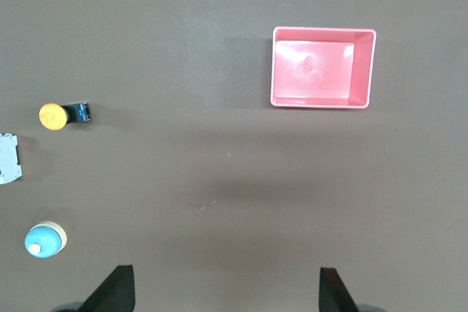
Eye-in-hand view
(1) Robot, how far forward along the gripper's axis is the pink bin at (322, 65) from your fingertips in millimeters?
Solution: 366 mm
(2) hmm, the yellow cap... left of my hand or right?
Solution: left
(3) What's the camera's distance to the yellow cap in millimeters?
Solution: 454 mm
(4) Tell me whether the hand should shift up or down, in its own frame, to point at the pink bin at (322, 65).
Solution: up
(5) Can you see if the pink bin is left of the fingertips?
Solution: nope
